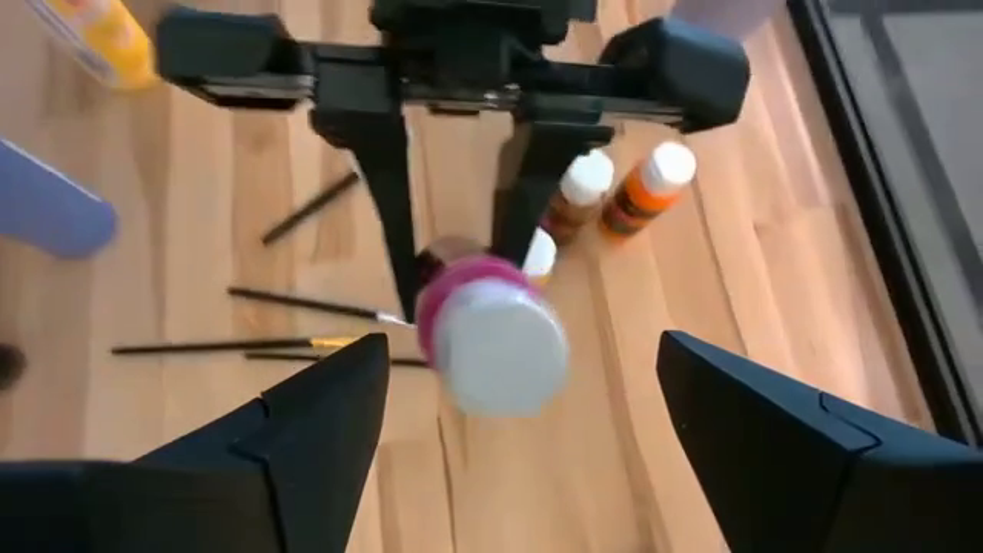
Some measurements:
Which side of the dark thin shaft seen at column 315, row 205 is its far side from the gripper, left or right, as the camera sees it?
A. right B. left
B
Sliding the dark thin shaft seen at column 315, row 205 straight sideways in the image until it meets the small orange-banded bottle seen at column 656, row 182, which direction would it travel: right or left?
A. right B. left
A
